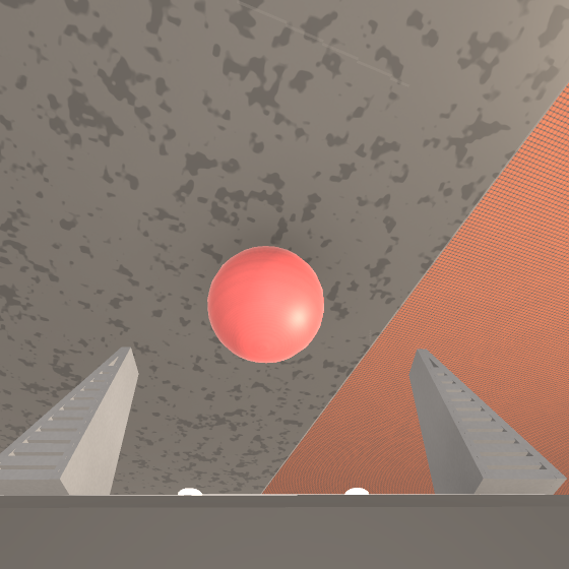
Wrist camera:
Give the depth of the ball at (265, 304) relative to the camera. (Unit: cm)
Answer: 14.0 centimetres
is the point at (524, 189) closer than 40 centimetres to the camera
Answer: no
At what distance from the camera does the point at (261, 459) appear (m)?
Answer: 0.287 metres
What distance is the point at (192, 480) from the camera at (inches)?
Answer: 12.1 inches
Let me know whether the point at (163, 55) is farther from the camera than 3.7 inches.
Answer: yes
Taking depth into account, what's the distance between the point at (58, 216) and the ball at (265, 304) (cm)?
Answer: 9.1 centimetres
